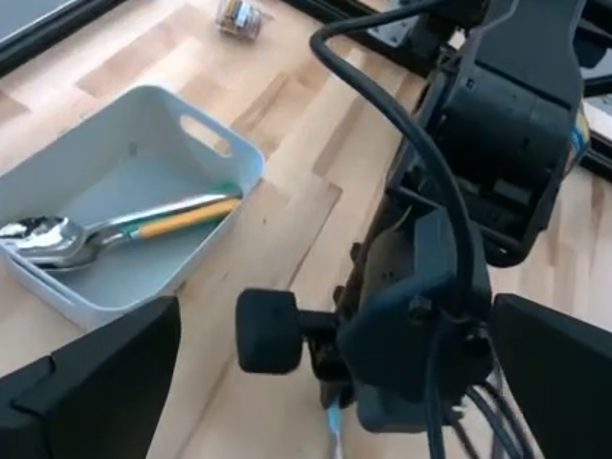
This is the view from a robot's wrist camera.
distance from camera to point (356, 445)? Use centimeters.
38.0
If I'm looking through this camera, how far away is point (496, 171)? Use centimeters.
23.5
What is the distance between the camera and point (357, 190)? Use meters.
0.538
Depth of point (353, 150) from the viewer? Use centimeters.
57.2
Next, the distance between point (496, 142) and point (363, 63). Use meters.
0.494
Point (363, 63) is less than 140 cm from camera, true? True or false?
True
